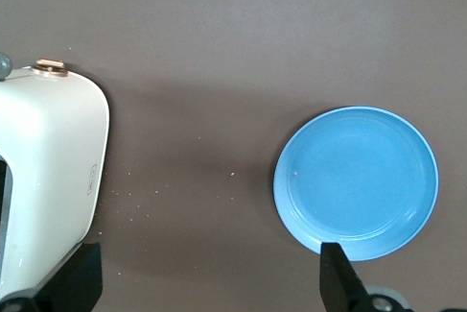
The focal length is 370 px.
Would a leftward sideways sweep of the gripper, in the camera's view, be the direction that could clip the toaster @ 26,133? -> yes
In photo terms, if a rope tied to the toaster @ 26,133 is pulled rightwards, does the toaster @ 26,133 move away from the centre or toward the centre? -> toward the centre
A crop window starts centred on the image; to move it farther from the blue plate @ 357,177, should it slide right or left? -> left
